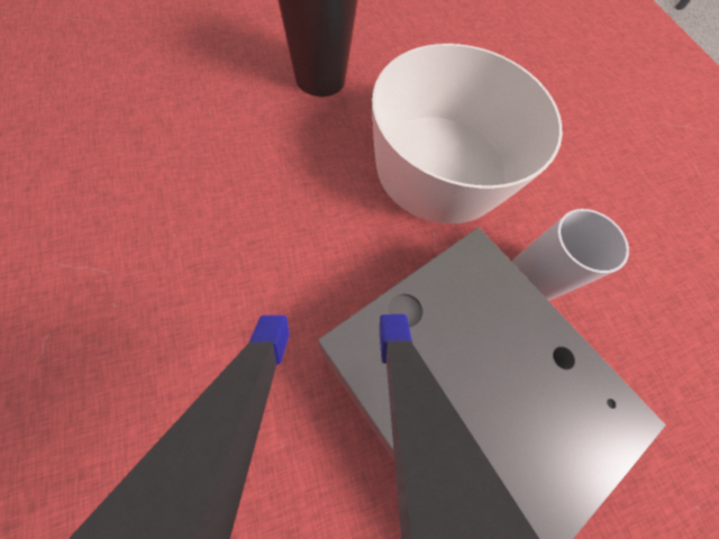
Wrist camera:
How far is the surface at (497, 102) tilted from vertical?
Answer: 10°
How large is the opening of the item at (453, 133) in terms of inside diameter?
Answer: 14.3 cm
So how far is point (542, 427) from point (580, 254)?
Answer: 14.1 cm
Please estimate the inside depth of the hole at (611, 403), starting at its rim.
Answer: 0.3 cm
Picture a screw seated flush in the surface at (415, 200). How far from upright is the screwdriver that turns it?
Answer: 79°
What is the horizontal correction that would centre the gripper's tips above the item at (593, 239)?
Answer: 18.4 cm
